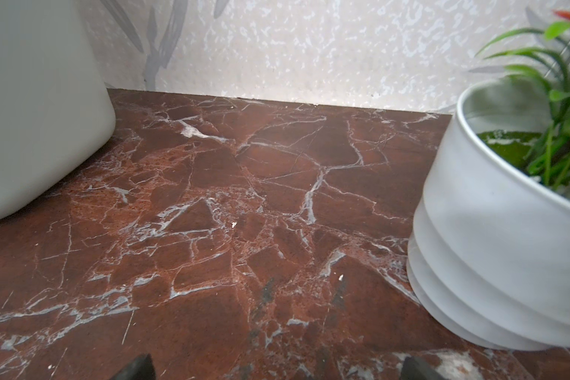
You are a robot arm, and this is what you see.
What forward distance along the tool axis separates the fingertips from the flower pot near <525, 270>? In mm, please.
21 mm
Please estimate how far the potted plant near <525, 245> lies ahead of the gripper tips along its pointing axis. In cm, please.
2.1 cm
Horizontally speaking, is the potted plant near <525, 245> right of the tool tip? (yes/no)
yes
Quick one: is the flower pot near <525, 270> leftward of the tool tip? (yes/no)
no
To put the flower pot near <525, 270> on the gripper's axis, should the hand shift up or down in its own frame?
up
